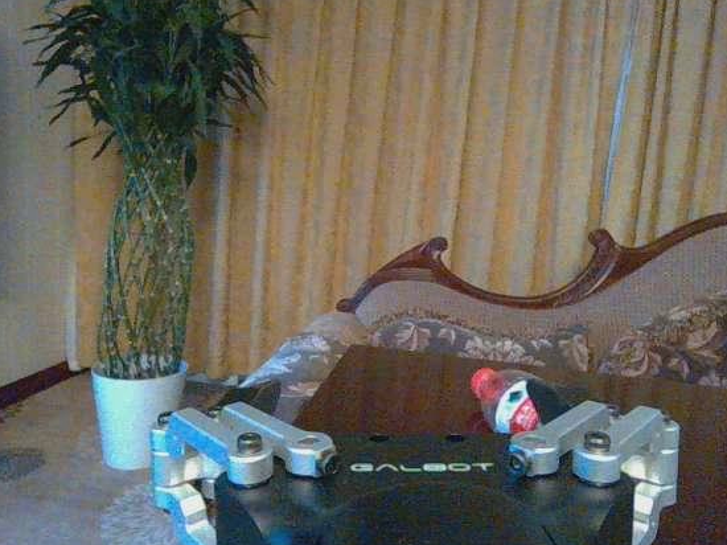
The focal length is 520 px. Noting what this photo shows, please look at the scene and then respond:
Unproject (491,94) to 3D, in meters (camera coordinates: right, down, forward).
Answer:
(0.552, -0.769, 2.220)

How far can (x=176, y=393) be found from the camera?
188.1 cm

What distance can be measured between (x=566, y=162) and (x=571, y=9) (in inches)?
24.97

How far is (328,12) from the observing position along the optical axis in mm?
2282

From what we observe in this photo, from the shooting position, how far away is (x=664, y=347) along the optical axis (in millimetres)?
1490

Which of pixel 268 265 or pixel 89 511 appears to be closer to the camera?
pixel 89 511

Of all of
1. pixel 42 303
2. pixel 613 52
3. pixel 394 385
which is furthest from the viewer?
pixel 42 303

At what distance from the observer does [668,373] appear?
4.785 feet

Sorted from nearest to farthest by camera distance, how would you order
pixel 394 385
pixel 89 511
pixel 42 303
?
pixel 394 385 < pixel 89 511 < pixel 42 303

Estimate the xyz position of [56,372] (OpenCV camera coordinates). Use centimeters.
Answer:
(-148.2, 48.1, 253.8)

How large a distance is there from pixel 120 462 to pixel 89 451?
19.8cm

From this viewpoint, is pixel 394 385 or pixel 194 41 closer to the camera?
pixel 394 385

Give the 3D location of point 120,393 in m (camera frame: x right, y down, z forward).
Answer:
(-0.815, 0.407, 1.769)

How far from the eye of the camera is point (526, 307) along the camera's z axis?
175.3cm

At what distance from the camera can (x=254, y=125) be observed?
239.0 cm

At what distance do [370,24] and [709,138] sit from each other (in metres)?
1.530

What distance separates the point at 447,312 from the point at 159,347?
1.064 meters

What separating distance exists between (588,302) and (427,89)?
1142 millimetres

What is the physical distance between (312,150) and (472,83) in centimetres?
76.3

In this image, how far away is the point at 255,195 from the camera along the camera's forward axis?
7.944 ft

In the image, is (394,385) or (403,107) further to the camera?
(403,107)

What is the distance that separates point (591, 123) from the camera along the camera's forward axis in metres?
2.157

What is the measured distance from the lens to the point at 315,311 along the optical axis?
245.5 cm
